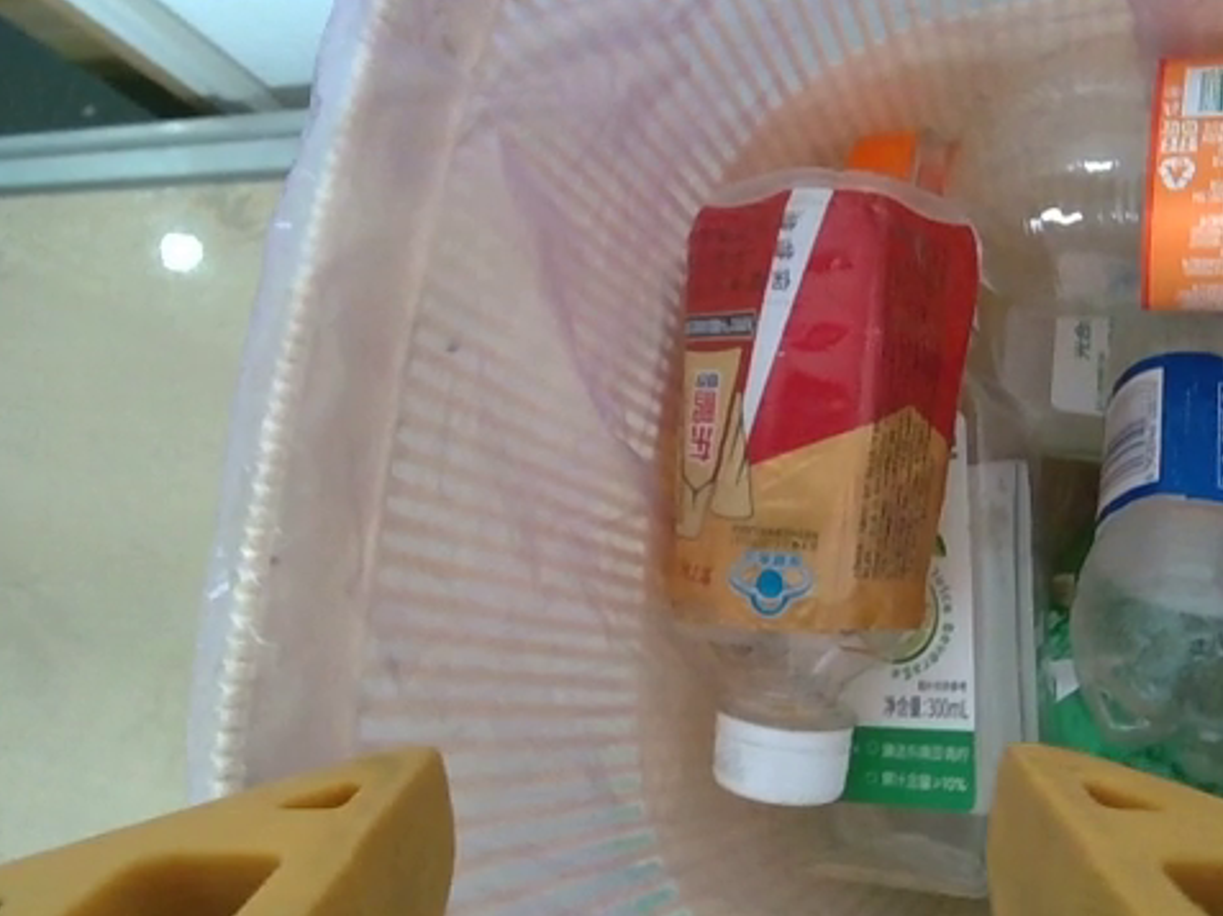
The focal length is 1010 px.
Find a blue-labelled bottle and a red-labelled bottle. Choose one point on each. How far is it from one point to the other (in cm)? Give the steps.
Blue-labelled bottle: pixel (1221, 563), depth ~ 21.8 cm
Red-labelled bottle: pixel (803, 434), depth ~ 20.4 cm
Difference in the image plane ~ 9.6 cm
Depth difference = 21.8 - 20.4 = 1.4 cm
Straight-line distance = sqrt(difference in the image plane**2 + depth difference**2) = sqrt(9.6**2 + 1.4**2) = 9.7 cm
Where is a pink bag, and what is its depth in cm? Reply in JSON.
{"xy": [414, 50], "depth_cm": 15.7}
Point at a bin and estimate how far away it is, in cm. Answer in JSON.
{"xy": [452, 332], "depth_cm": 16.7}
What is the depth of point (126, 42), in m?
0.665
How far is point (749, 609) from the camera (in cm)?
20.6
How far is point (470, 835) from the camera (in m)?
0.158
